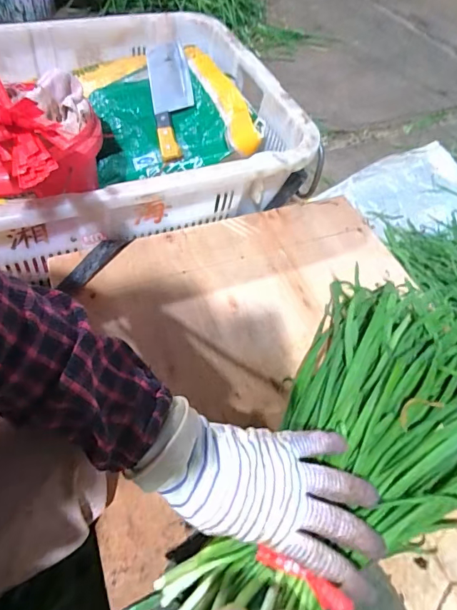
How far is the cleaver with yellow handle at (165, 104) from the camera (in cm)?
68.8
